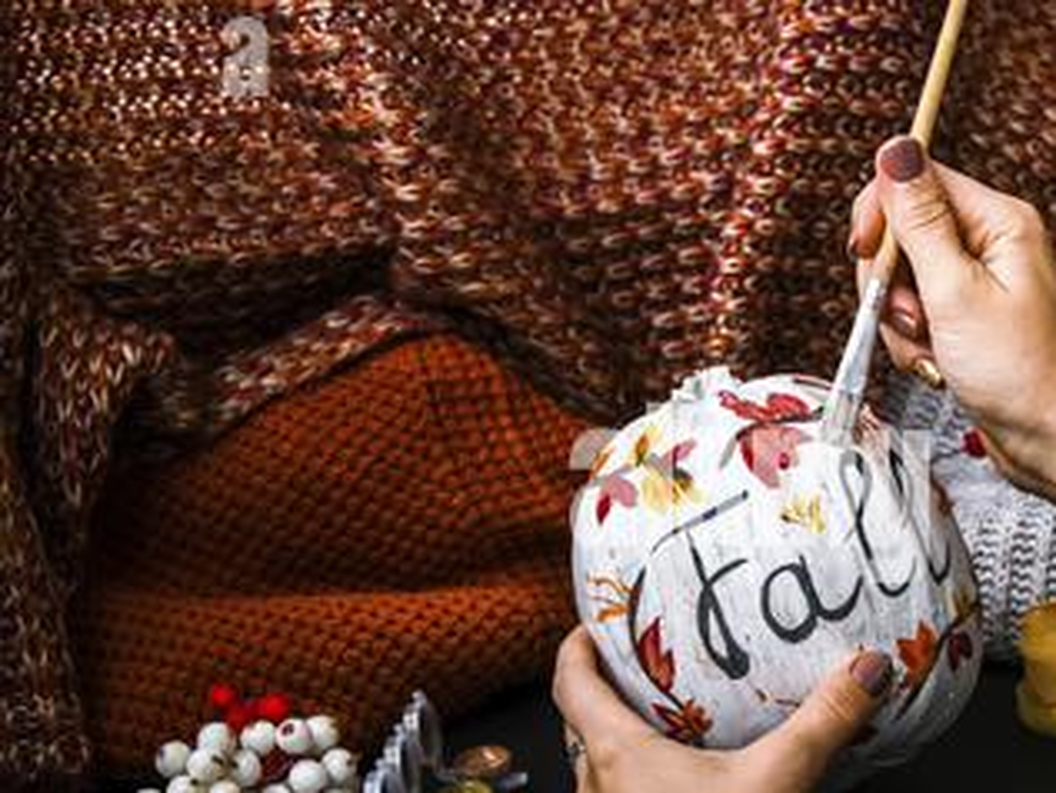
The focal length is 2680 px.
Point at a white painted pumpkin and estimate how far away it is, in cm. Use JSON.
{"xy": [771, 568], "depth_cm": 99.5}
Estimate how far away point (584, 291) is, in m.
1.248
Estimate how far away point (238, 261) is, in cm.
116.9
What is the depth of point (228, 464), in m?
1.158
